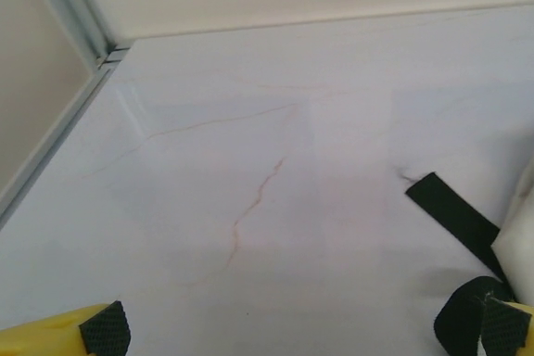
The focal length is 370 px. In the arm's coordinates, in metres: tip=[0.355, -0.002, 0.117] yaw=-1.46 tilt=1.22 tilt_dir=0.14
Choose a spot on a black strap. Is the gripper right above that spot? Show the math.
Black strap: at (454, 216)
Going straight down, the gripper lands: below the image
Offset right in the image ≈ 0.085 m
Offset up in the image ≈ 0.101 m
Image right, in the arm's axes = (cos(yaw), sin(yaw)) = (cos(-1.46), sin(-1.46)) = (0.111, -0.994)
Image up, in the arm's axes = (-sin(yaw), cos(yaw)) = (0.994, 0.111)
Move = offset right × image right + offset up × image up = 0.085 × (0.111, -0.994) + 0.101 × (0.994, 0.111) = (0.110, -0.073) m
Target = tip + move = (0.355, -0.002) + (0.110, -0.073) = (0.465, -0.075) m
Distance to move = √(0.110² + (-0.073)²) = 0.132 m
Lined up (within 0.02 m)? 0.132 ≥ 0.02, so no
